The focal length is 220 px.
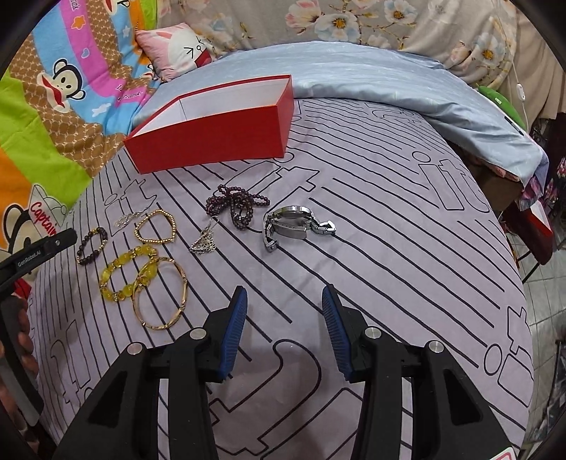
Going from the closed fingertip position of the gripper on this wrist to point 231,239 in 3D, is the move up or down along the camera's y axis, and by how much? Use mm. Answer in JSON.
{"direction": "up", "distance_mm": 36}

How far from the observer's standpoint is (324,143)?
0.258 m

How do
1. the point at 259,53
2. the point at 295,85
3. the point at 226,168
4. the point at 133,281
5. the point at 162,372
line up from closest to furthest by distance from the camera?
the point at 162,372 < the point at 133,281 < the point at 226,168 < the point at 295,85 < the point at 259,53

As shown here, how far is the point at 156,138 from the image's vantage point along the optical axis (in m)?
0.226

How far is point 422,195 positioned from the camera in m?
0.188

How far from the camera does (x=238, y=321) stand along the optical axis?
101mm

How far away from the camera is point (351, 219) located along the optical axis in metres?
0.183

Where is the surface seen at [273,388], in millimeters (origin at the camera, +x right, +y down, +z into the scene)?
(-7, 94, 114)

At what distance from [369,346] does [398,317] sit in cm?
7.7

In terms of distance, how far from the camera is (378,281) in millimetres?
147

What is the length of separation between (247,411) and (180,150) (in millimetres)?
284

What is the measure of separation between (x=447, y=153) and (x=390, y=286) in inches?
9.79

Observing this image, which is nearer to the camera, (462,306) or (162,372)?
(162,372)

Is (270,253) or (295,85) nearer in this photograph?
(270,253)

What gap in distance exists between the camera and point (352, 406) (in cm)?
10.0

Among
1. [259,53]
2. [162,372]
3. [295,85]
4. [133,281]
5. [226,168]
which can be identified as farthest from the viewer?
[259,53]

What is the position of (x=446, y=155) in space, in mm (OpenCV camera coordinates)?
(233, -119, 235)

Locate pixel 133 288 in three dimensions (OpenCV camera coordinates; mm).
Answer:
(-132, 44, 156)

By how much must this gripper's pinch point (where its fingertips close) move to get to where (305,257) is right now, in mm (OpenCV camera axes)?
(15, -22, 39)

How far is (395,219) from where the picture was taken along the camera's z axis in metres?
0.176

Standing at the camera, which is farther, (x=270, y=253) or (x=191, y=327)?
(x=270, y=253)

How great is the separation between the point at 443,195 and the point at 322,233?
0.145 meters

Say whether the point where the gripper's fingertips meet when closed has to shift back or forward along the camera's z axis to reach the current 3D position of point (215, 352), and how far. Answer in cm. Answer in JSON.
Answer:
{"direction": "back", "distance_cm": 5.8}

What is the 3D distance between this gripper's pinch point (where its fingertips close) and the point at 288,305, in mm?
20

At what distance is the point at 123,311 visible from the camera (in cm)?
15.2

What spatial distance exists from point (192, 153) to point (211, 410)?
0.272 metres
